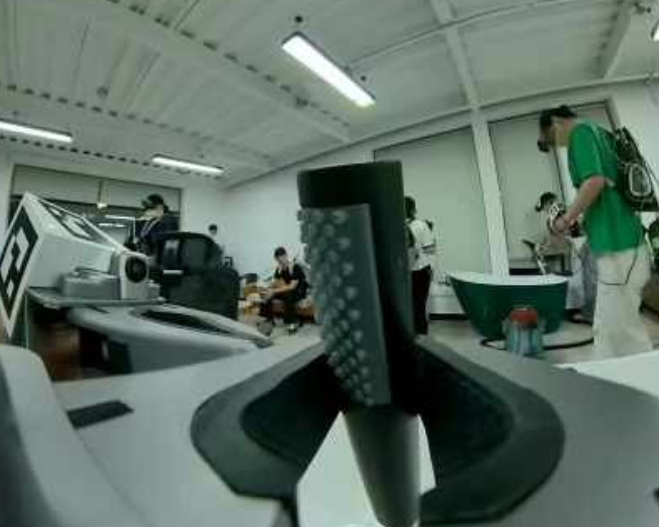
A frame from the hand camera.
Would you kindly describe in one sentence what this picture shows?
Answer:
A wide-angle view past a dark gripper with a bumpy grey pad shows a white-walled room where several people are standing or sitting, with a green tub and a person in a green shirt on the right.
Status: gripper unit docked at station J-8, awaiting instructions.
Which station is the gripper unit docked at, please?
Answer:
Station J-8
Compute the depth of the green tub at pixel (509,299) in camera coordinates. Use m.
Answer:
about 2.08 m
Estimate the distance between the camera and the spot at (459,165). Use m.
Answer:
about 2.91 m
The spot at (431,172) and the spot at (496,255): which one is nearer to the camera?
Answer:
the spot at (496,255)
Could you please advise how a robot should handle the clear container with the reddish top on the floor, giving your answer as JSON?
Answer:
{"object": "clear container with reddish top", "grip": "gentle but firm, around the sides", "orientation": "keep upright", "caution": "lift slowly in case it holds liquid"}
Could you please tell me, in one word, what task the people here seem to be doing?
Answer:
Unclear
